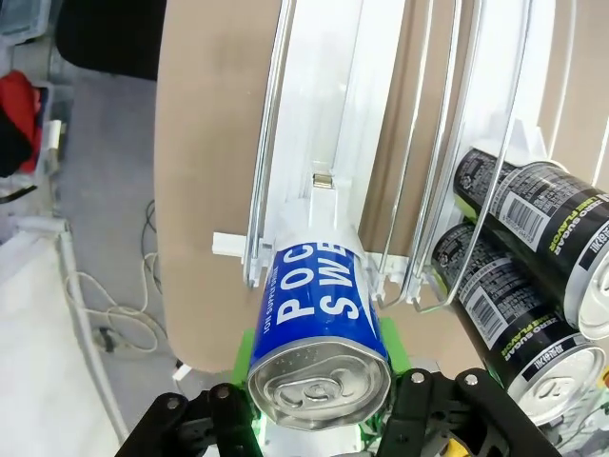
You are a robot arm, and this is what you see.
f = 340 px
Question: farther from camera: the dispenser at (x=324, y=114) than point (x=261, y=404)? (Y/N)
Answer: Y.

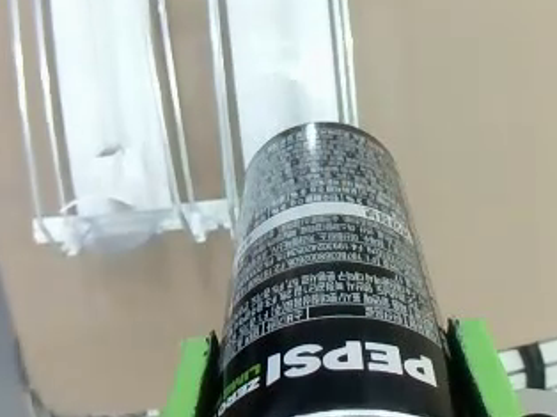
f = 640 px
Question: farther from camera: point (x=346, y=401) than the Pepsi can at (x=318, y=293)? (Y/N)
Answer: N.

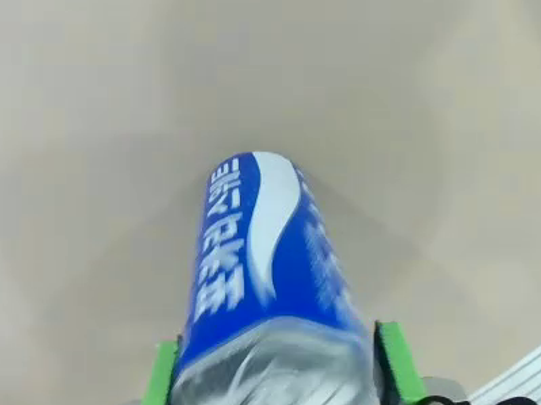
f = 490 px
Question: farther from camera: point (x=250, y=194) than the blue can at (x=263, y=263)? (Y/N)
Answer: Y.

